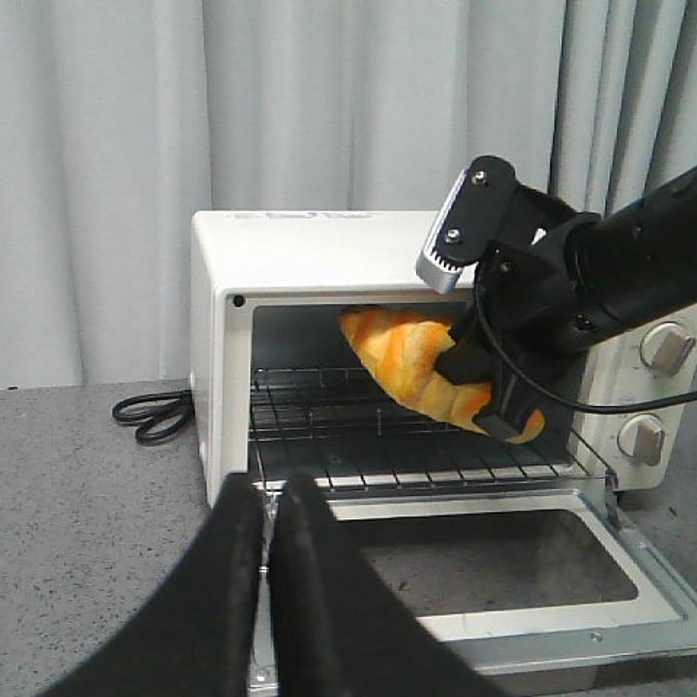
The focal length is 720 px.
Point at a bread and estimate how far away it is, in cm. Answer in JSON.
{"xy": [397, 342], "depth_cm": 46.2}
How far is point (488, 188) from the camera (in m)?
0.356
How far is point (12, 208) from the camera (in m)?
0.666
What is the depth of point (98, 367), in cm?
75.2
